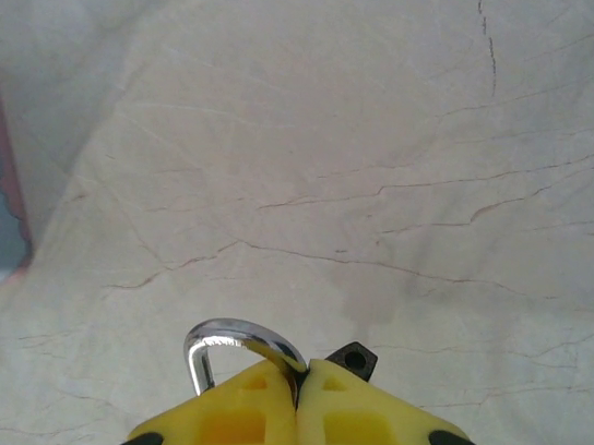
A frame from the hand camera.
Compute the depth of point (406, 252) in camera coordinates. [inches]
Point (406, 252) has a depth from the camera of 6.3 in.
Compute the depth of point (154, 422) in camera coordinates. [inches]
Point (154, 422) has a depth from the camera of 2.7 in.
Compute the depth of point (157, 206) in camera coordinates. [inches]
Point (157, 206) has a depth from the camera of 7.4 in.
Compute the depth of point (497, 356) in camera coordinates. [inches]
Point (497, 356) has a depth from the camera of 5.9 in.
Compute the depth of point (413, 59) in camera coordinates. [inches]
Point (413, 59) has a depth from the camera of 6.6 in.
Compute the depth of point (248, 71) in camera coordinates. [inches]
Point (248, 71) has a depth from the camera of 7.3 in.
